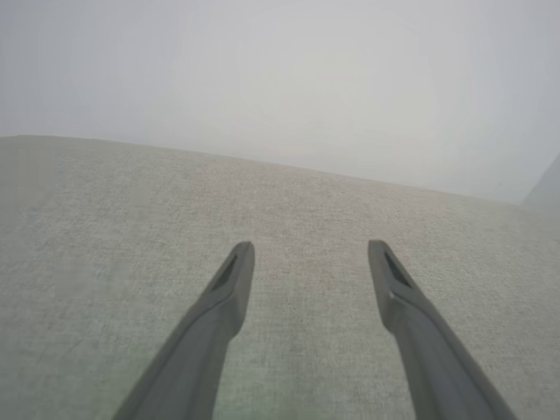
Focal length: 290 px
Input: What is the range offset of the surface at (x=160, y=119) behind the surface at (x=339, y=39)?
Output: ~3.0 inches
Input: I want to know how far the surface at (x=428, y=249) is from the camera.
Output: ~9.5 inches
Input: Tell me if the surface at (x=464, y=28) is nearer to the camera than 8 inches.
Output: No
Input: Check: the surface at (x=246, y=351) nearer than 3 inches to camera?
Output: No
